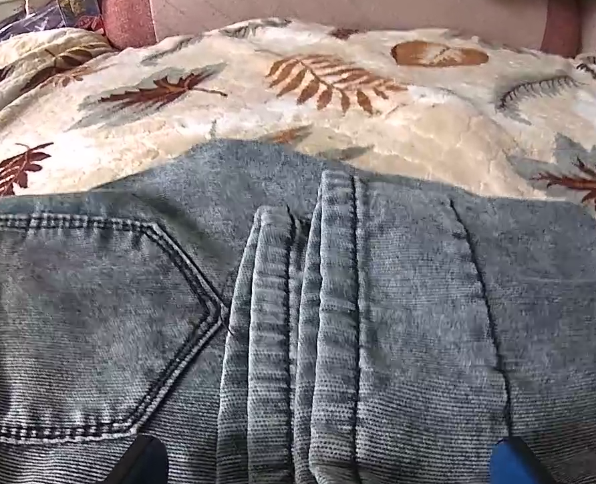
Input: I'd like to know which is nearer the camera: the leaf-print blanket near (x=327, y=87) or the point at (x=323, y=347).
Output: That would be the point at (x=323, y=347).
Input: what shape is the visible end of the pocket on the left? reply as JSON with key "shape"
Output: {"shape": "pointed"}
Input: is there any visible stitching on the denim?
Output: Yes, there are dark stitch lines on it.
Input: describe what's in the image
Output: Folded grey-blue denim, probably jeans, lies on a cream blanket with a brown and grey leaf print, with two dark gripper tips at the bottom edge.
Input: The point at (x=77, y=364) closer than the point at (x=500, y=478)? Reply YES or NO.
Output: NO
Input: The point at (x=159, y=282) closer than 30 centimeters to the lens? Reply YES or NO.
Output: YES
